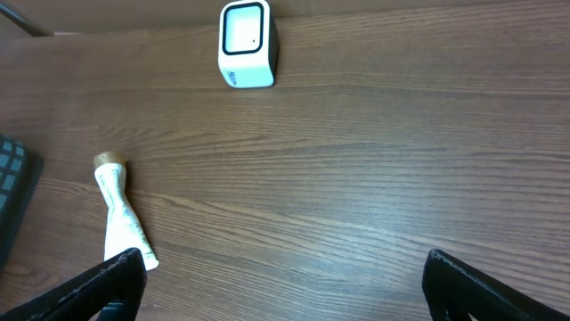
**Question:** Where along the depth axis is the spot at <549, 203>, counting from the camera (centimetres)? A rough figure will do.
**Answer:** roughly 34 centimetres

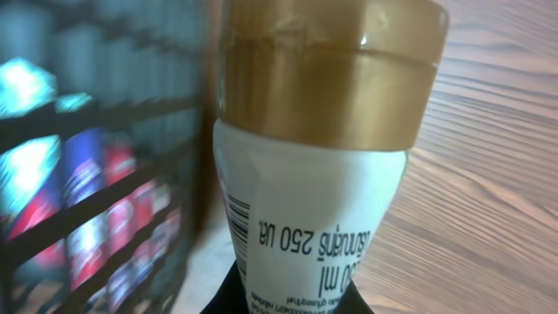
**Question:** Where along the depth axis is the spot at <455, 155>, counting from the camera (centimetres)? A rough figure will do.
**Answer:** roughly 28 centimetres

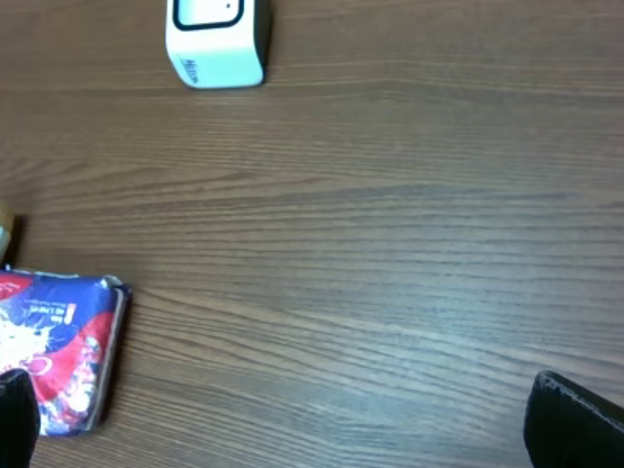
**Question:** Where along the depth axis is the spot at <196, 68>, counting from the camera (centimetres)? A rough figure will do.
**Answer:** roughly 48 centimetres

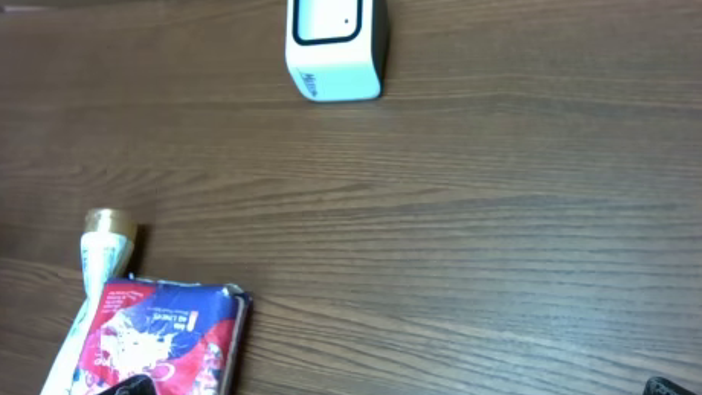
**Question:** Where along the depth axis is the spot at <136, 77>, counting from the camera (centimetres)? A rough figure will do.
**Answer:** roughly 66 centimetres

